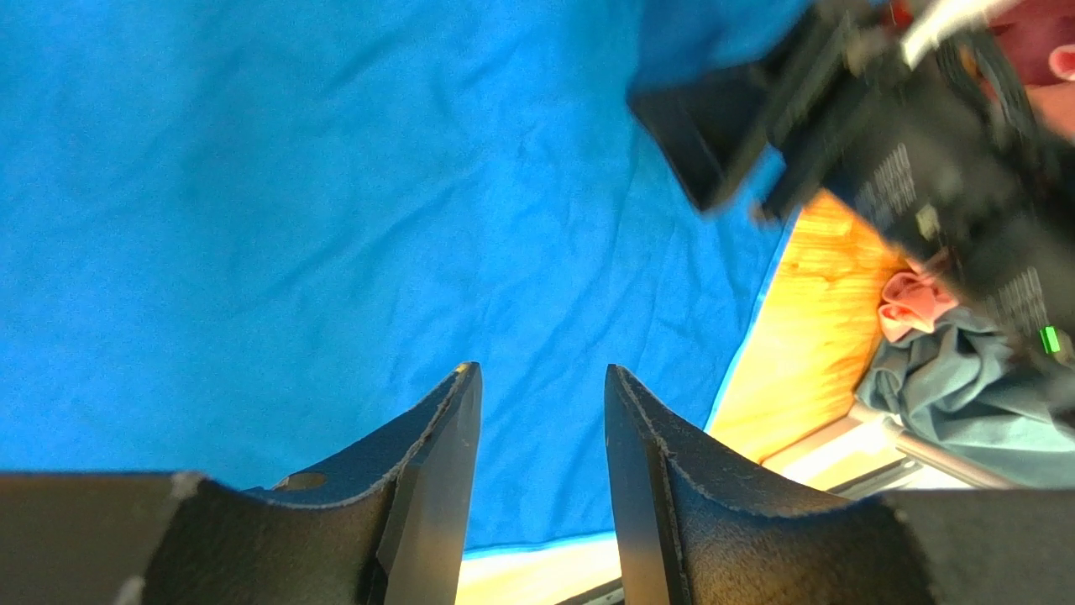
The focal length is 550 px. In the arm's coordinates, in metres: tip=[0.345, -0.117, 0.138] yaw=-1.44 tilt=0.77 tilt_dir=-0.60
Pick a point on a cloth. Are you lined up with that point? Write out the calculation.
Cloth: at (341, 196)
Going straight down, the gripper lands at: (392, 270)
Gap right in the image ≈ -0.019 m
Gap up in the image ≈ 0.036 m
Image right, in the arm's axes = (cos(yaw), sin(yaw)) = (cos(-1.44), sin(-1.44)) = (0.130, -0.991)
Image up, in the arm's axes = (-sin(yaw), cos(yaw)) = (0.991, 0.130)
Move = gap right × image right + gap up × image up = -0.019 × (0.130, -0.991) + 0.036 × (0.991, 0.130) = (0.033, 0.024) m
Target = tip + move = (0.345, -0.117) + (0.033, 0.024) = (0.378, -0.093) m
Length of the move = √(0.033² + 0.024²) = 0.041 m
Lined up (within 0.02 m)? 0.041 ≥ 0.02, so no
